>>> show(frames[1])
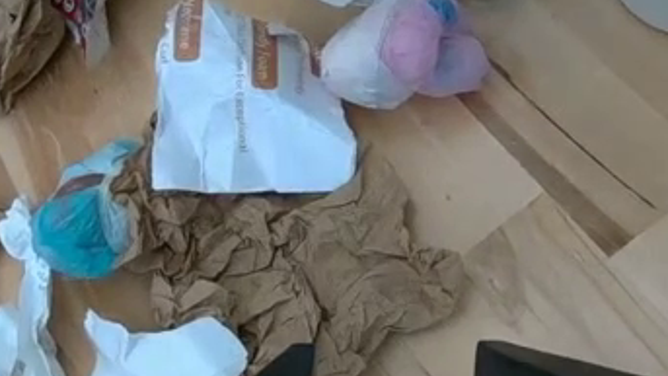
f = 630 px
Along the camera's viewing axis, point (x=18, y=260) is 286 mm out.
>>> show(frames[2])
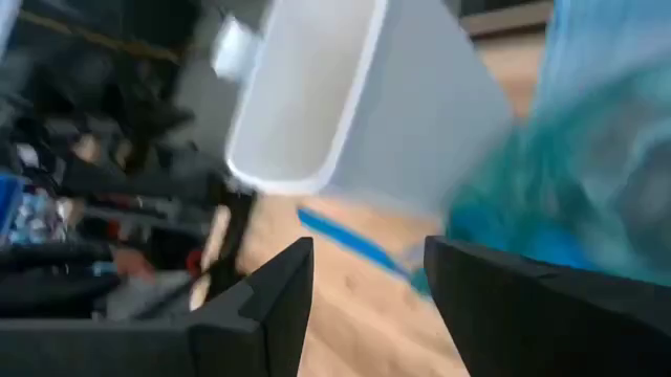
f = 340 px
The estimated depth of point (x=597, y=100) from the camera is 334 mm.
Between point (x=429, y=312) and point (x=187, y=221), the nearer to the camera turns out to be point (x=429, y=312).
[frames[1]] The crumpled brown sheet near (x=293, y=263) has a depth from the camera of 232 mm.
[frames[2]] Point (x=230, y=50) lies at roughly 653 mm from the camera.
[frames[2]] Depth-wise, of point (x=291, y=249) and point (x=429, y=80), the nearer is point (x=291, y=249).
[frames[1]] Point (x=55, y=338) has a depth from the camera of 265 mm.
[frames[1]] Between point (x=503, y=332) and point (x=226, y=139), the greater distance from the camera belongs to point (x=226, y=139).
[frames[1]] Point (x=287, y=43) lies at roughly 258 mm from the camera.
